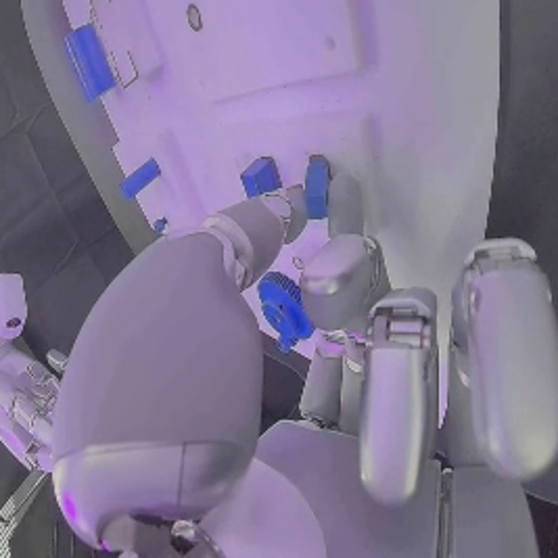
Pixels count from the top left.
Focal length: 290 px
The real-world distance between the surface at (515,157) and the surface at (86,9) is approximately 0.345m.
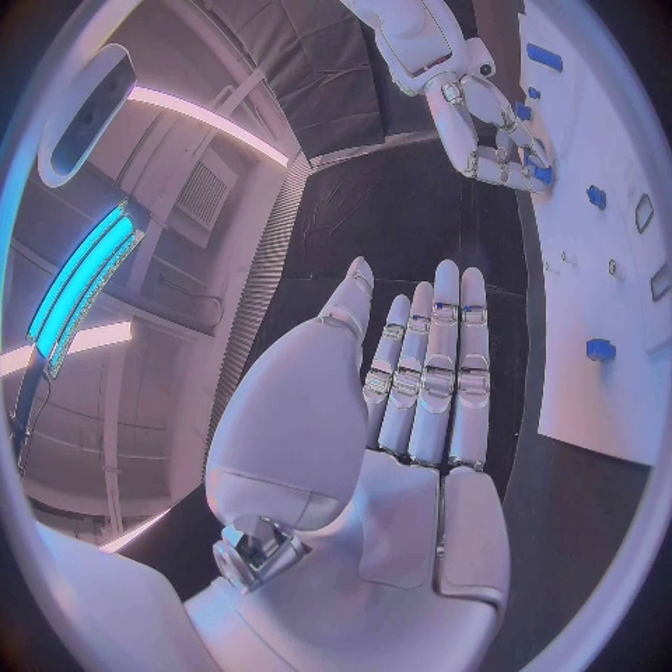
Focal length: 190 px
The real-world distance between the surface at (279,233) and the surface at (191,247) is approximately 1.286m.
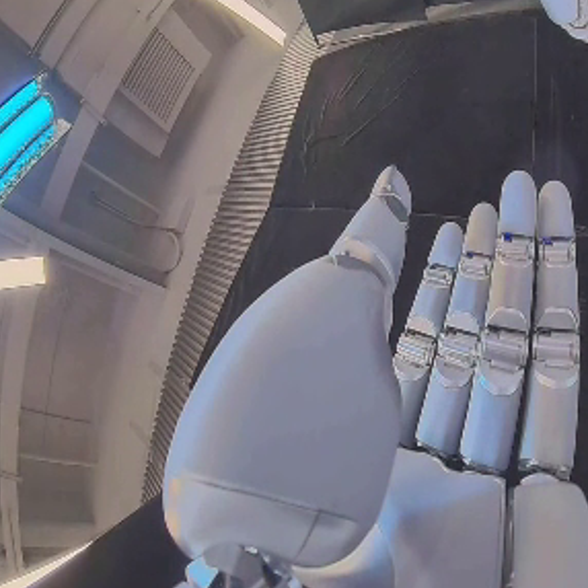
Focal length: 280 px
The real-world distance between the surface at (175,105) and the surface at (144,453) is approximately 2.041m.
